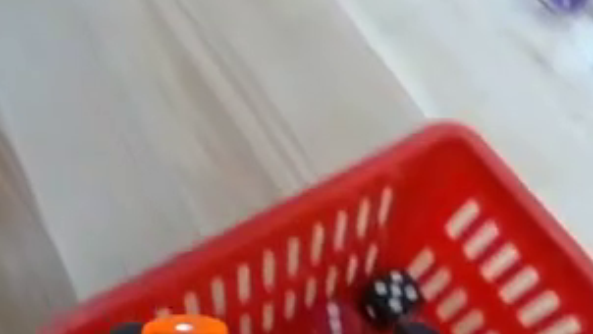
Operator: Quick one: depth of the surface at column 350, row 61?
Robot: 24.5 centimeters
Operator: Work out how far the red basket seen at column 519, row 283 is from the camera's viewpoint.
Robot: 15.9 centimeters
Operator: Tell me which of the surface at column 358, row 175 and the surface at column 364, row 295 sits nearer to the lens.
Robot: the surface at column 358, row 175
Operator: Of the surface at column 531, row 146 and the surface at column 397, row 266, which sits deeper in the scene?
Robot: the surface at column 531, row 146
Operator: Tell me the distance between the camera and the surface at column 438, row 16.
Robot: 26.3 centimeters
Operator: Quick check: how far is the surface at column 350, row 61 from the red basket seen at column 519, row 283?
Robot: 11.4 centimeters
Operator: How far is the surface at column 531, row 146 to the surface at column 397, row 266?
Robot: 8.1 centimeters
